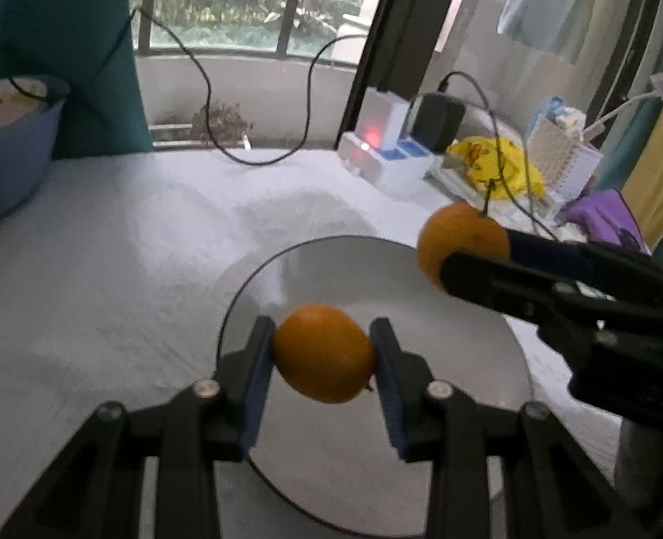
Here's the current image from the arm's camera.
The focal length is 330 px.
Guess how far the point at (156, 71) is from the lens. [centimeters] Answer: 127.0 cm or so.
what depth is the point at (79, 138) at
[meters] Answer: It's about 0.222 m away.
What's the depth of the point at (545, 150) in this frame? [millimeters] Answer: Estimated at 395 mm.
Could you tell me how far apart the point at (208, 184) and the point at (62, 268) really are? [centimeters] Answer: About 14.2 cm.
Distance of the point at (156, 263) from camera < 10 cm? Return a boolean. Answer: false
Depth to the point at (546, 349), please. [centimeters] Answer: Looks like 22.8 cm.
